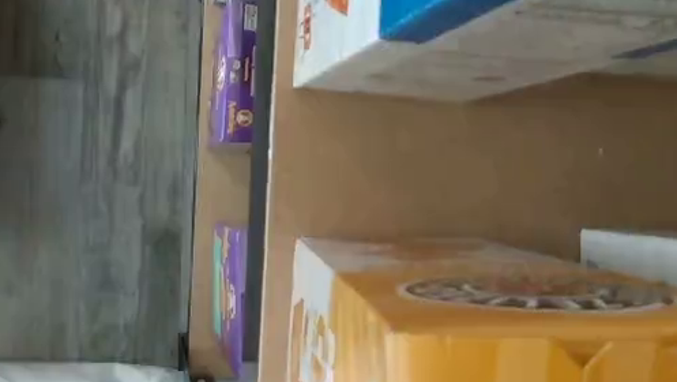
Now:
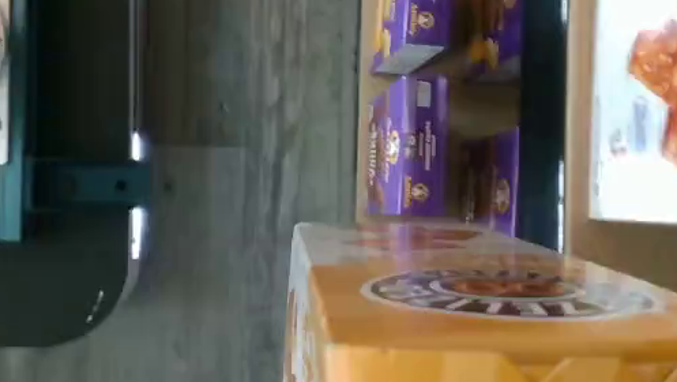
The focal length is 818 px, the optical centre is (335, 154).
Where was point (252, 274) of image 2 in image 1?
[90, 212]
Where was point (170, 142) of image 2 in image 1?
[0, 73]
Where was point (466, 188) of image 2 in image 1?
hidden
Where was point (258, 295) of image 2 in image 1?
[96, 233]
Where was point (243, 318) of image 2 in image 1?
[79, 257]
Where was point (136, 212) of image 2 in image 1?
out of view
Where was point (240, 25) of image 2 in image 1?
out of view
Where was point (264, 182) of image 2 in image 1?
[104, 116]
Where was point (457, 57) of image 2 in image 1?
out of view
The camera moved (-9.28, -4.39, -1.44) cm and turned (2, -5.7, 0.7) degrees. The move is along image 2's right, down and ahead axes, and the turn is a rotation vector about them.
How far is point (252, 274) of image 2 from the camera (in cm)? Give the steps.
Match in image 1: (90, 212)
Lens distortion: small
With the camera's turn undone = (90, 212) rotated by (-2, 5.7, -0.7) degrees = (177, 241)
Shift in x = 177 - 252 = -75 px
Pixels from centre = 177 - 335 = -158 px
Depth = (focal length * move right - pixels from centre * move ahead) / shift = (818 * (-9.28) - (-158) * (-1.44)) / (-75) = (-7591.04 - 227.52) / (-75) = -7818.56 / (-75) = 104.2 cm
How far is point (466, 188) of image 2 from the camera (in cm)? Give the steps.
Match in image 1: hidden, so can't triangulate
Estimated depth ≈ 97.2 cm
